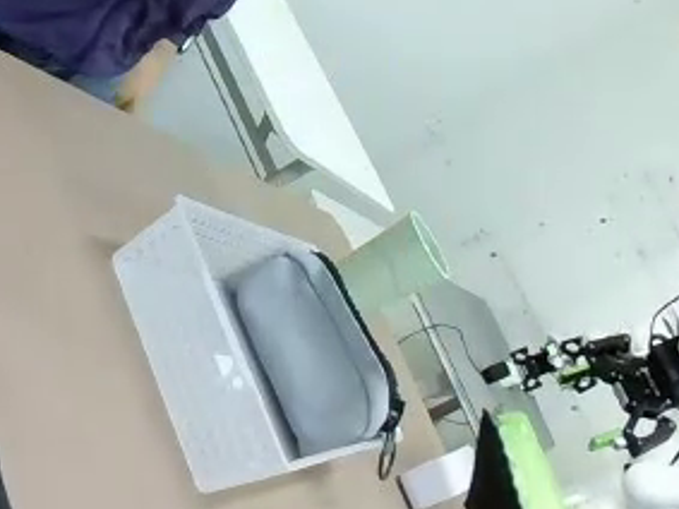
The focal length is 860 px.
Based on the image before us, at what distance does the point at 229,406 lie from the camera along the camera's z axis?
1.945 feet

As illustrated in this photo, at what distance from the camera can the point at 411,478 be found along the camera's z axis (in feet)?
3.295

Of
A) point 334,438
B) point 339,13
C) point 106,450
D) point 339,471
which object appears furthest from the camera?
point 339,13

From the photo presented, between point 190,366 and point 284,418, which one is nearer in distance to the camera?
point 190,366

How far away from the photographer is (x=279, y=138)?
1.553 meters

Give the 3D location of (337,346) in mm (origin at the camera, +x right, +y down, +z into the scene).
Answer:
(-1, 83, 778)

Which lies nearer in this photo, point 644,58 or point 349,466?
point 349,466

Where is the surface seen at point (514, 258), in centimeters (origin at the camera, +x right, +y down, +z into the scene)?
(77.9, 2.0, 379.2)

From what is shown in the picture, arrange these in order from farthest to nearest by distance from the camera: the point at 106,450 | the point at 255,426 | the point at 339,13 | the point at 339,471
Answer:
the point at 339,13 → the point at 339,471 → the point at 255,426 → the point at 106,450

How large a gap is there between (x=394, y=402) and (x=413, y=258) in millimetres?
232

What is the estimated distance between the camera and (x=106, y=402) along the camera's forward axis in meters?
0.542

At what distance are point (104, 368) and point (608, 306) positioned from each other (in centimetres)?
334.0

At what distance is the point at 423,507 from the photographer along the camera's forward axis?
1008 mm

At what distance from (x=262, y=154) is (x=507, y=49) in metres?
2.343

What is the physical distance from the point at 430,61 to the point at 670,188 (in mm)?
1177

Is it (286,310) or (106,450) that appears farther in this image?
(286,310)

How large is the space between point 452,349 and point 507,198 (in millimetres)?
1657

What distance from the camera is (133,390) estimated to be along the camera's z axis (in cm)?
58.2

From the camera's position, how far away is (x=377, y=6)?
3.122 metres

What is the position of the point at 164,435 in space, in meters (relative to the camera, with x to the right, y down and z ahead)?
(-0.120, 0.128, 0.587)

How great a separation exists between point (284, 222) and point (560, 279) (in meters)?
2.816

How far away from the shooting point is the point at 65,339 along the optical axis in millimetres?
536

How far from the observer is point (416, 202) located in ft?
13.031
